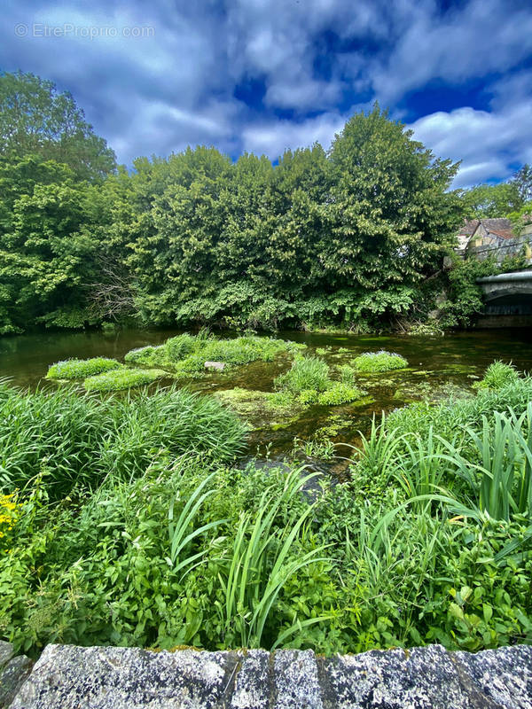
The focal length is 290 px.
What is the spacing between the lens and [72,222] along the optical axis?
674 inches

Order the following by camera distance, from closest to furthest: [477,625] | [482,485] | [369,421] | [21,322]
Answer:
1. [477,625]
2. [482,485]
3. [369,421]
4. [21,322]

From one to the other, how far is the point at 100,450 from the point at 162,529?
5.52 feet

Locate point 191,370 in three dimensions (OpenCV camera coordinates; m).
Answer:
(-2.05, 0.42, 7.80)

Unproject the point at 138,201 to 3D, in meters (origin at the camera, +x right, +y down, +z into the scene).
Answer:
(-7.06, -8.49, 15.84)

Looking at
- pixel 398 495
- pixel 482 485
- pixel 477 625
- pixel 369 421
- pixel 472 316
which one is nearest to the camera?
pixel 477 625

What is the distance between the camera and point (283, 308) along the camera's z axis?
560 inches

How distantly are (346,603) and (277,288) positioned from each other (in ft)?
46.0

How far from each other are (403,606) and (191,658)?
1.01 meters

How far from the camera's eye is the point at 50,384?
7.32 m

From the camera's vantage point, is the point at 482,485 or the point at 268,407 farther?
the point at 268,407

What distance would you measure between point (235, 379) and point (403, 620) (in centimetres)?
594

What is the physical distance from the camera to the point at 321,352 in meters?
9.69

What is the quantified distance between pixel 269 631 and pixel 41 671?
0.96 meters

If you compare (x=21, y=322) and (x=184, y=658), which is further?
(x=21, y=322)

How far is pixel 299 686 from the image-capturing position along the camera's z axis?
2.84 ft

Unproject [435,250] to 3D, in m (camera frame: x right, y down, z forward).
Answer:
(7.29, -4.47, 12.24)

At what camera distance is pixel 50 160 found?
1705 cm

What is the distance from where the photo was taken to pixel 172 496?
6.34 ft

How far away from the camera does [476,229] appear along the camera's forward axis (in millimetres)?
32531

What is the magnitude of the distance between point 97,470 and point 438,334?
13.4m

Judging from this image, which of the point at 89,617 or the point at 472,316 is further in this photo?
the point at 472,316

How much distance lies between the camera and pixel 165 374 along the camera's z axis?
775 cm
